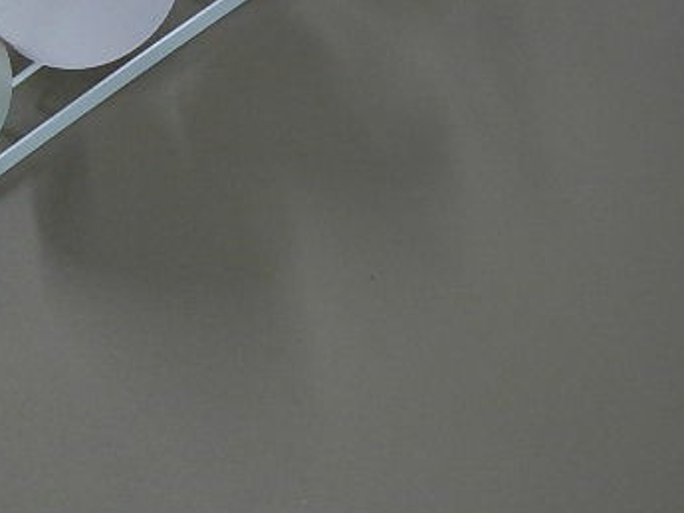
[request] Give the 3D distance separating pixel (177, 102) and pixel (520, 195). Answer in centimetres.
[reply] 16.0 cm
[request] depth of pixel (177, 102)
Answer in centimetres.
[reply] 42.2 cm
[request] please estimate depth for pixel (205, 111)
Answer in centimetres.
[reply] 42.0 cm
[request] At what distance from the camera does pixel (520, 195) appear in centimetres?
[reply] 39.7 cm
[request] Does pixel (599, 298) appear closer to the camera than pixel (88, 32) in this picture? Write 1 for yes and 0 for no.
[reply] 0
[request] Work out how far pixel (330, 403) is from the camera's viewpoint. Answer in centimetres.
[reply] 40.0 cm
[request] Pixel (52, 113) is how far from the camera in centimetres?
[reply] 42.8 cm
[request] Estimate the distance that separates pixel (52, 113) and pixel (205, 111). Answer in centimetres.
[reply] 7.0 cm
